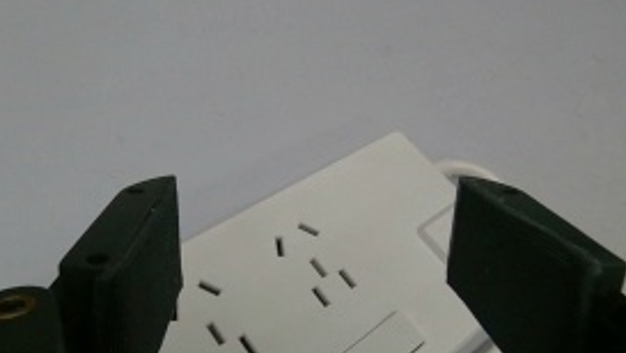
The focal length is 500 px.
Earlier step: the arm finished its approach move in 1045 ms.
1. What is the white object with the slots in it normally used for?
It is used to plug in electrical devices and supply them with power.
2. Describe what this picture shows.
A white power strip with several socket slots lies on a pale surface between the two dark fingers of a gripper.
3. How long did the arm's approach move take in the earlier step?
1045 ms
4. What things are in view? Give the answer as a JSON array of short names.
["white power strip", "white cord", "two dark gripper fingers", "pale flat surface"]
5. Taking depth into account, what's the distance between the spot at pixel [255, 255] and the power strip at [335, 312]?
approx 3.4 cm
